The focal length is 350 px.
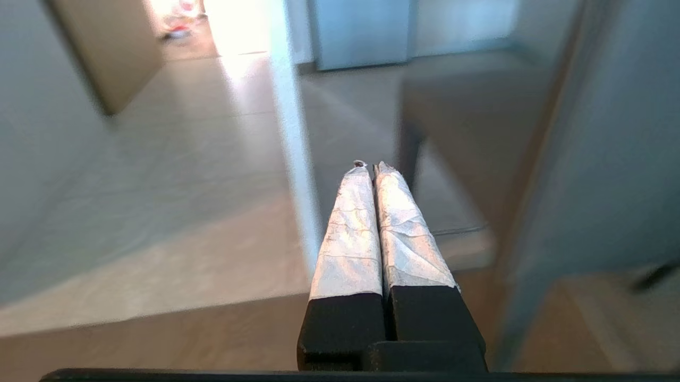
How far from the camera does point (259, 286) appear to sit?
0.966 meters

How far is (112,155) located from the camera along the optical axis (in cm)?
158.1

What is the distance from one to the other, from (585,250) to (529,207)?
0.225ft

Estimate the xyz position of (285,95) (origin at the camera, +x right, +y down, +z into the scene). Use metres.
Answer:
(-0.103, -0.181, 0.608)

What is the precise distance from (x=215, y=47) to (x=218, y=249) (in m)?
2.428

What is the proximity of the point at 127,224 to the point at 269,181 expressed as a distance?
0.523 metres

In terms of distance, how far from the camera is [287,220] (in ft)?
3.867

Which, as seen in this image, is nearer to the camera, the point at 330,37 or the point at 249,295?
the point at 249,295

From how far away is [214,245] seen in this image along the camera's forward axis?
43.36 inches

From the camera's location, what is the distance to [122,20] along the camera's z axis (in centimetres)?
210.4

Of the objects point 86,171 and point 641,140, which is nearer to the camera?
point 641,140

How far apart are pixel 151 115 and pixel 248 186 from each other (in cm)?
99.8

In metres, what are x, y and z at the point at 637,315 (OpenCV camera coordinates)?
(0.723, 0.292, 0.841)

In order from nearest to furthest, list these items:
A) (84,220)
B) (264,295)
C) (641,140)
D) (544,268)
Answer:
(641,140) → (544,268) → (264,295) → (84,220)

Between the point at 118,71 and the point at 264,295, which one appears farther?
the point at 118,71

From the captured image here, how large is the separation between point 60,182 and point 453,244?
1527 mm

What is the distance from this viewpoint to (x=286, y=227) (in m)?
1.150

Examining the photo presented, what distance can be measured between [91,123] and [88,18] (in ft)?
2.103

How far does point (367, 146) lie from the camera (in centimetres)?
151.7

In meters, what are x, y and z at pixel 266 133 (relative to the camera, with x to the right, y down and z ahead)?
(-0.376, -0.309, 1.667)

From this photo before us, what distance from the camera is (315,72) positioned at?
2.276 meters

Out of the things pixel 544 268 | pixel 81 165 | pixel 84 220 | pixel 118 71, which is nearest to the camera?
pixel 544 268

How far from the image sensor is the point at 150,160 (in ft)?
5.027
